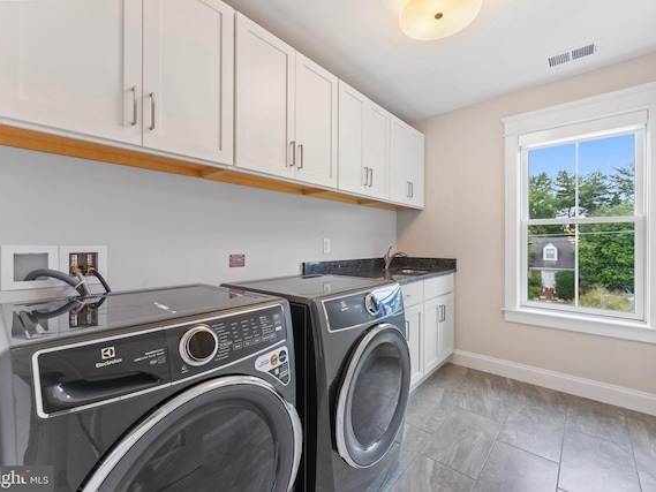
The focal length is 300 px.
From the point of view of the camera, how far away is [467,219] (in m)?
2.79

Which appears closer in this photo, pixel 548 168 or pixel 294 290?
pixel 294 290

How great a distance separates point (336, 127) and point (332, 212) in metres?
0.71

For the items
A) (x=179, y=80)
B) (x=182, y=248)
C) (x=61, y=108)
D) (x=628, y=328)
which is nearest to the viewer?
(x=61, y=108)

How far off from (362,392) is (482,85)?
2.52 meters

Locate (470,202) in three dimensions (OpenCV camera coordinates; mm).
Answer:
(1360, -415, 2764)

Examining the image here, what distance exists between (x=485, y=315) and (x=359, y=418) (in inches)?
77.5

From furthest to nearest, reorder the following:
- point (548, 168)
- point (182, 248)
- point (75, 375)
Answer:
point (548, 168) → point (182, 248) → point (75, 375)

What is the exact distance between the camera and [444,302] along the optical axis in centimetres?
269

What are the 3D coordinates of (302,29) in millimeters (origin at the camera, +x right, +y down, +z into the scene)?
(-146, -1296, 1797)

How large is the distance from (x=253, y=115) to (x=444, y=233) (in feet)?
7.08

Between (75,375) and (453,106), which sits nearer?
(75,375)

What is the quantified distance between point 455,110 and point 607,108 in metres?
1.14

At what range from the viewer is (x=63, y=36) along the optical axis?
1.02 meters

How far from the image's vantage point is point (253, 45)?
4.99 ft

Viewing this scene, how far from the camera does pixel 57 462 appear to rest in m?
0.60

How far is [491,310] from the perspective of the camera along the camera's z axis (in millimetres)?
2670

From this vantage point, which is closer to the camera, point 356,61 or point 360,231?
point 356,61

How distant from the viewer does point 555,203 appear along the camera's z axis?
2.43m

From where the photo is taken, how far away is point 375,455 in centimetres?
133

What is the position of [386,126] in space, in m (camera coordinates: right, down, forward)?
(0.50, -1.00, 2.48)

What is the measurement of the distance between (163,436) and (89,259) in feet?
3.12

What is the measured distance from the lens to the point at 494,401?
2.16 meters
